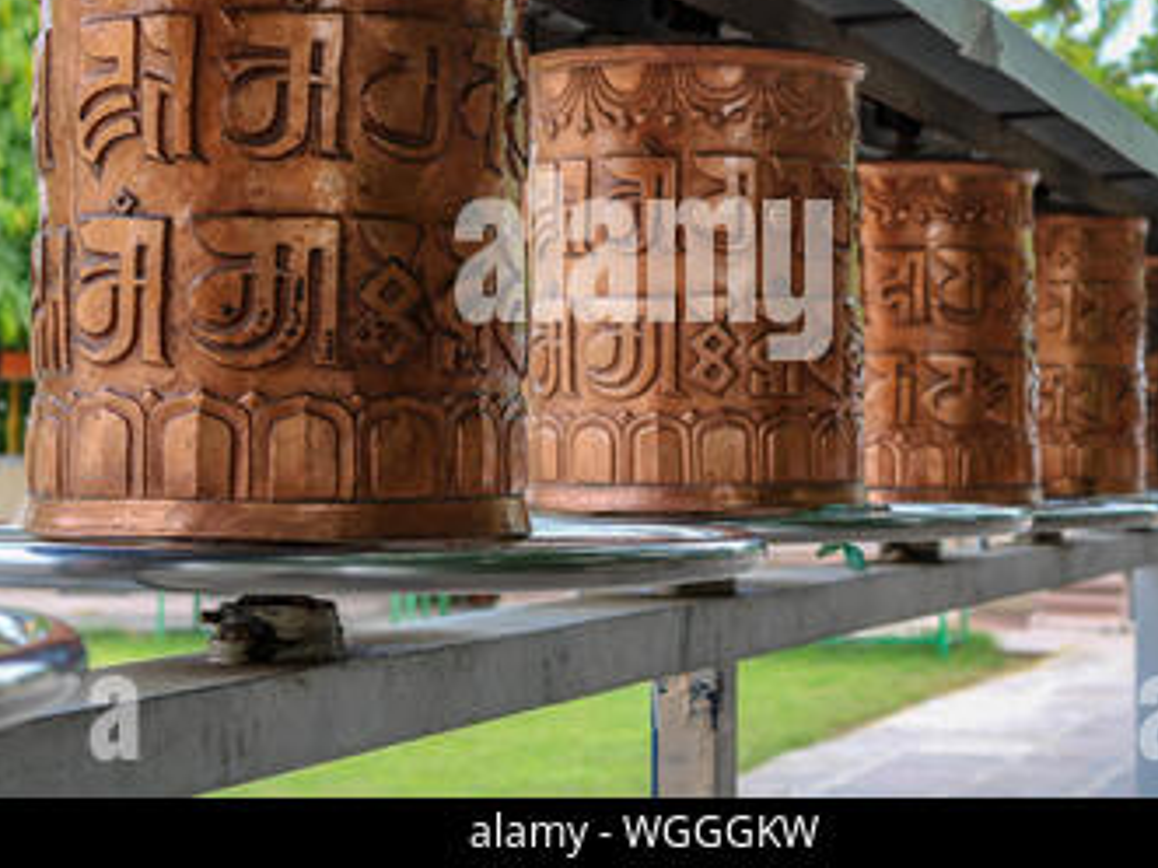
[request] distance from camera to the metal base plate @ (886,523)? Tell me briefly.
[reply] Around 3.9 metres.
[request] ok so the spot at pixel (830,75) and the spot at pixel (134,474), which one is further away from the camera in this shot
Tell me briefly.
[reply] I'd go with the spot at pixel (830,75).
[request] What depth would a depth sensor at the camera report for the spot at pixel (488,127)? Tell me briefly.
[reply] 3.5 metres.
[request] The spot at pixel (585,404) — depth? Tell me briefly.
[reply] Somewhere near 3.9 metres.
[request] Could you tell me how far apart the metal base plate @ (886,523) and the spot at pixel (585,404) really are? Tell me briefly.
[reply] Somewhere around 0.4 metres.
